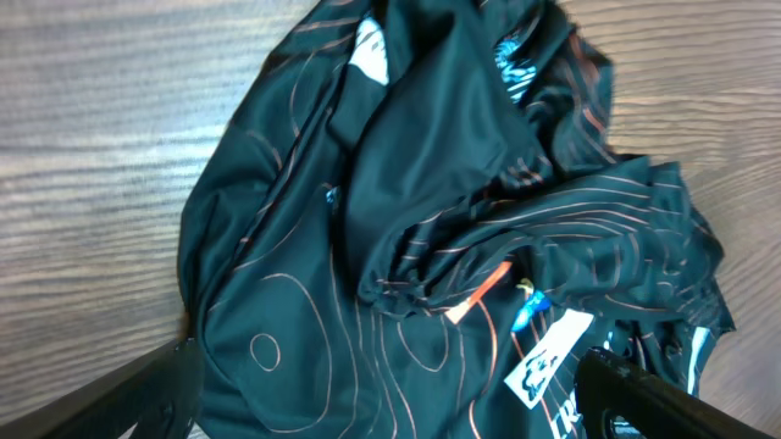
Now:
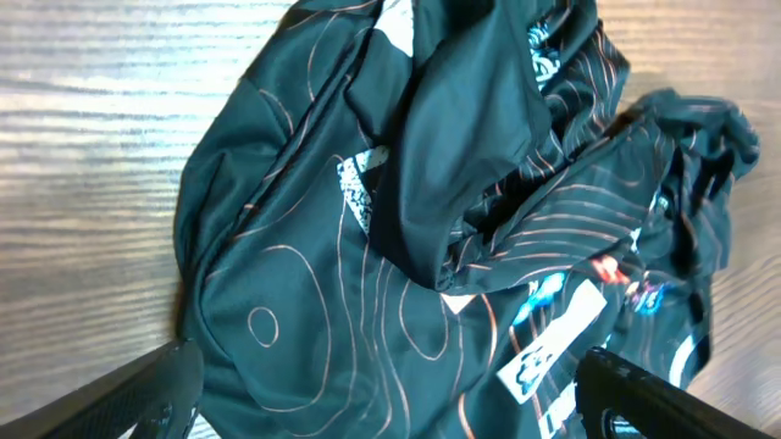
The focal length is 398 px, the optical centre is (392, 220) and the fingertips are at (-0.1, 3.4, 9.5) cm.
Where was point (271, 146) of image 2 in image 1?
[262, 183]
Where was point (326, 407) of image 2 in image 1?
[331, 425]
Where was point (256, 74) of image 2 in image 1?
[243, 118]
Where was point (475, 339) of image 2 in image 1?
[476, 348]
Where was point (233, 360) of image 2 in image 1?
[238, 386]
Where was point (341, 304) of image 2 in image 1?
[338, 324]
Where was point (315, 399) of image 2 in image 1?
[320, 418]
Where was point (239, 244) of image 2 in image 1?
[237, 276]
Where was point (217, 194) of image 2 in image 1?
[215, 232]
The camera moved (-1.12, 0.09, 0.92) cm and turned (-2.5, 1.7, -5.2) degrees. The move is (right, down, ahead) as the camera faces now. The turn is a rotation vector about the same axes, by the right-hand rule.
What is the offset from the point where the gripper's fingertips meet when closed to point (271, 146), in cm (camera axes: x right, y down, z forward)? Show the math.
Same point in image 1: (262, 183)
Lens distortion: small
Without the rotation = (262, 183) rotated by (2.5, -1.7, 5.2) degrees = (253, 153)
Parallax in x = 253 - 271 = -18 px
Pixels from centre = 253 - 392 = -139 px
Depth = (focal length * move right - pixels from centre * move ahead) / parallax = (398 * (-1.12) - (-139) * 0.92) / (-18) = (-445.76 - (-127.88)) / (-18) = -317.88 / (-18) = 17.7 cm
Right of the camera = (x - centre x) * depth / focal length = (271 - 392) * 17.7 / 398 = -5.4 cm
Down from the camera = (y - centre y) * depth / focal length = (146 - 220) * 17.7 / 398 = -3.3 cm
From the fingertips = (right, down, depth) - fingertips = (-5.4, -3.3, 17.7) - (-0.1, 3.4, 9.5) = (-5.3, -6.7, 8.2) cm
If I closed now, would that point be between the fingertips? no
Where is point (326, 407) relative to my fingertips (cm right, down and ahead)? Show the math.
Same point in image 1: (331, 425)
Lens distortion: small
Without the rotation = (331, 425) rotated by (2.5, -1.7, 5.2) degrees = (303, 398)
Parallax in x = 303 - 326 = -23 px
Pixels from centre = 303 - 392 = -89 px
Depth = (focal length * move right - pixels from centre * move ahead) / parallax = (398 * (-1.12) - (-89) * 0.92) / (-23) = (-445.76 - (-81.88)) / (-23) = -363.88 / (-23) = 15.8 cm
Right of the camera = (x - centre x) * depth / focal length = (326 - 392) * 15.8 / 398 = -2.6 cm
Down from the camera = (y - centre y) * depth / focal length = (407 - 220) * 15.8 / 398 = 7.4 cm
From the fingertips = (right, down, depth) - fingertips = (-2.6, 7.4, 15.8) - (-0.1, 3.4, 9.5) = (-2.5, 4.0, 6.3) cm
If I closed now, would that point be between the fingertips? no
